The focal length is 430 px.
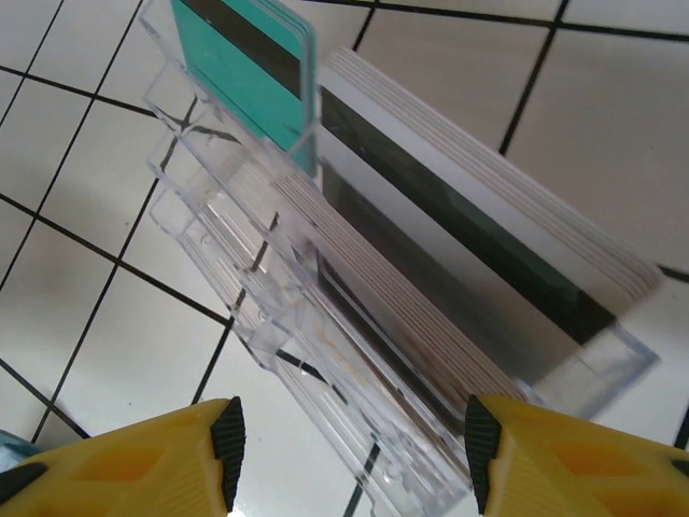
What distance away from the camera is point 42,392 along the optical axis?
274 millimetres

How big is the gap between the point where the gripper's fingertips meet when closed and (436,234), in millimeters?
48

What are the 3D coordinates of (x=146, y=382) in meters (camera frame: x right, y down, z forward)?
(-0.114, 0.069, 0.245)

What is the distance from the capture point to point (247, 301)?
233 mm

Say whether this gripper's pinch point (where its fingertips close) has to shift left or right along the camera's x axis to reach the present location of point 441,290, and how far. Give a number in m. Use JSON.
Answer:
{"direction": "right", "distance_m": 0.024}

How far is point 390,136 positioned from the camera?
10.2cm

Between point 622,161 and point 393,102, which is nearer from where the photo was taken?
point 393,102

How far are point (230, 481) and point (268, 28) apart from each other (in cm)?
11.9

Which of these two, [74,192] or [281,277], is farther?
[74,192]

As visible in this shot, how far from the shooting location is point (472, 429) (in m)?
0.088

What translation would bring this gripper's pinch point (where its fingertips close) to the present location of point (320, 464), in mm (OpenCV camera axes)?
(-13, 60, 105)

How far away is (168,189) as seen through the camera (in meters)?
0.272

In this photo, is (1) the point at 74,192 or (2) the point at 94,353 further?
(1) the point at 74,192

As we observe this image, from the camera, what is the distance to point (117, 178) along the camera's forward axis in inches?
11.52

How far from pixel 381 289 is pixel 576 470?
0.187 ft

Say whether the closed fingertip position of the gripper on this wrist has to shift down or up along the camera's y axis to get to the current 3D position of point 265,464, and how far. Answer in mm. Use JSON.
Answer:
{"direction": "down", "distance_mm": 65}

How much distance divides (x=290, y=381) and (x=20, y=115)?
0.335 metres

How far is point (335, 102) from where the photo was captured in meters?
0.111

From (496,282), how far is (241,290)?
0.543 feet

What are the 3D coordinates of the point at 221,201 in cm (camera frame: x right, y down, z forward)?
(-7.4, -3.7, 25.4)

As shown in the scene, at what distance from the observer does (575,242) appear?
0.082 metres

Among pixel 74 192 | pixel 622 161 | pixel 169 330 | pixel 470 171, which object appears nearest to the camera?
pixel 470 171

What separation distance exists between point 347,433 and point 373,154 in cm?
13.8

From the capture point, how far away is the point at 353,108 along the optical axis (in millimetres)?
107

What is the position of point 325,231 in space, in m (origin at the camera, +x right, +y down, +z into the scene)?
(-0.005, -0.009, 0.118)

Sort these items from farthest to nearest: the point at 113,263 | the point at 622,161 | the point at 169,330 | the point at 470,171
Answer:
the point at 113,263 → the point at 169,330 → the point at 622,161 → the point at 470,171
